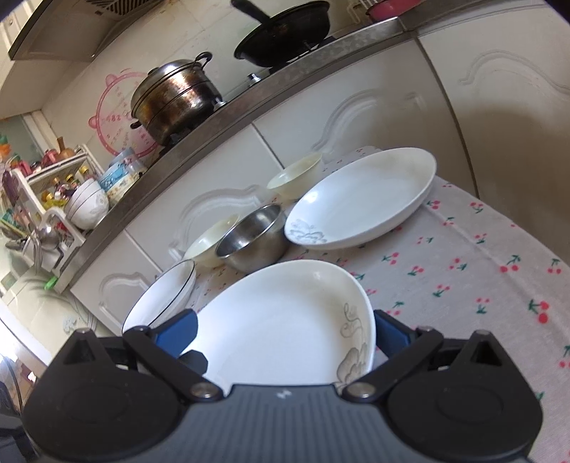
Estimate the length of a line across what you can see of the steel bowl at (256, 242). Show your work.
Physical size ≈ 7.7 cm
Edge pixels: (227, 264), (285, 221)
Apparent size = √((285 - 227)² + (264 - 221)²) = 72 px
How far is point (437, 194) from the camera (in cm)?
20.4
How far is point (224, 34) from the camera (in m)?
0.679
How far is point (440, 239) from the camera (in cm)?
16.5
